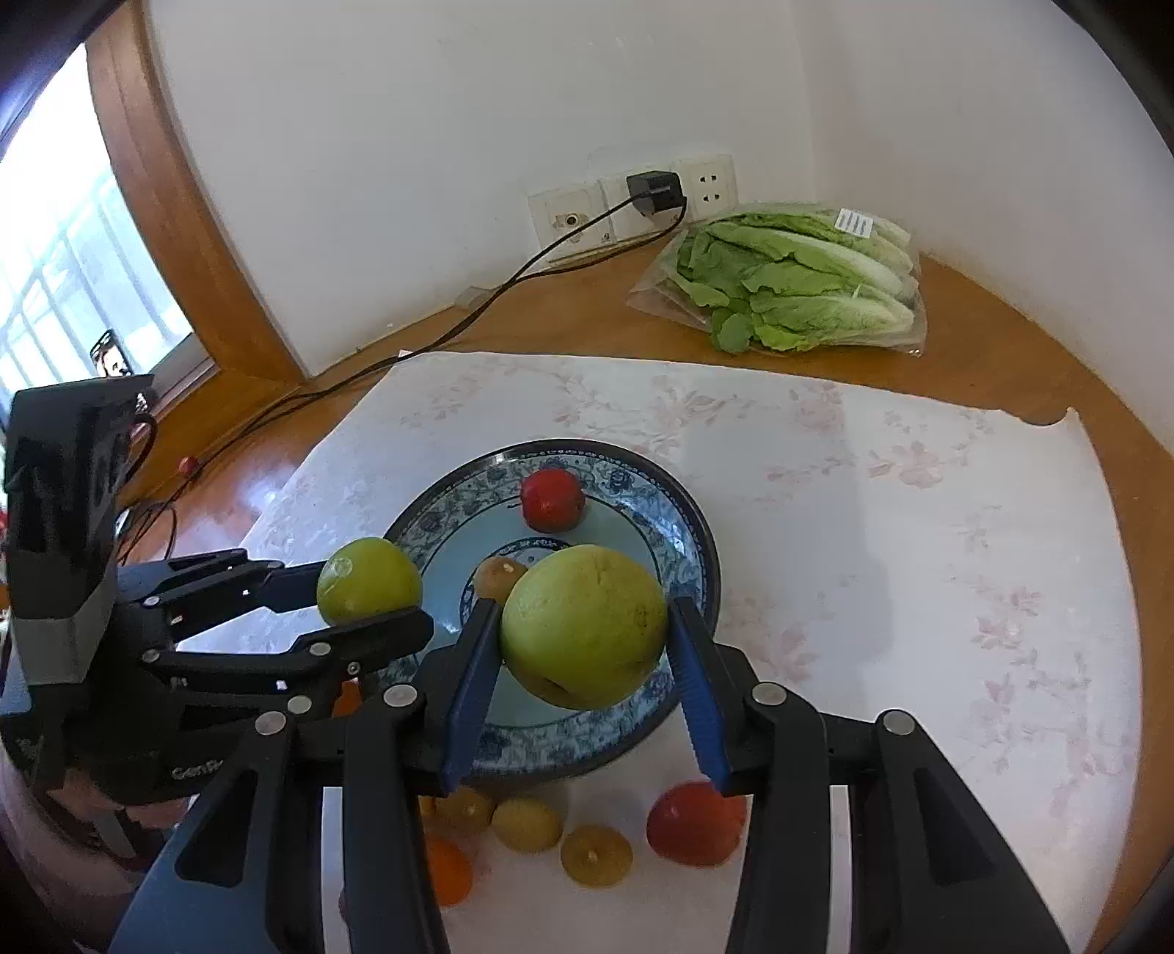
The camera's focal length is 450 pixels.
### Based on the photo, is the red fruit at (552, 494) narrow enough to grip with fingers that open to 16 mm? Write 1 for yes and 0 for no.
0

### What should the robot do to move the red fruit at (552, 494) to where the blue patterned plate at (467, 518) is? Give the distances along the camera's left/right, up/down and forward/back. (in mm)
left: 50, down: 13 and forward: 35

